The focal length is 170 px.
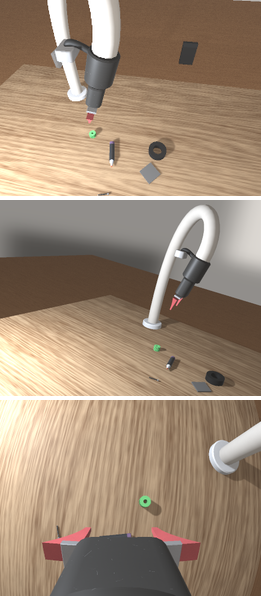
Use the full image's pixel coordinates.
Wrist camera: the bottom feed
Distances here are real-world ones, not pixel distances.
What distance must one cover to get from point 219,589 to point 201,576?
0.265 ft

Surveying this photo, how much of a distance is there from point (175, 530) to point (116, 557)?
0.32 m

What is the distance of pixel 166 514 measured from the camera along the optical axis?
1.235 feet

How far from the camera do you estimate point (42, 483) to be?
369 millimetres

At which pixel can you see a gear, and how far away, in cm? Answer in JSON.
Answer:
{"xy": [146, 499], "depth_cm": 36.4}

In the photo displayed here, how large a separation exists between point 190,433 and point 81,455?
0.28m

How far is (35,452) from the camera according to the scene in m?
0.38

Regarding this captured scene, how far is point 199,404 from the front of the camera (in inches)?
16.16

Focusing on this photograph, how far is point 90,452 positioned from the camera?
0.38 metres

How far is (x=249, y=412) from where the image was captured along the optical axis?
42.3 centimetres

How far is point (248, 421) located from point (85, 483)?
53.5cm

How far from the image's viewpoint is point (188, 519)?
14.87 inches

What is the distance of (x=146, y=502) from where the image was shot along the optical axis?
0.37m

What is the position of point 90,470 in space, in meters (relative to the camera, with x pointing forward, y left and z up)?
(0.377, 0.093, 0.064)

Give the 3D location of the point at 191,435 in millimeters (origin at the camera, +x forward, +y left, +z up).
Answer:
(398, -160, 160)
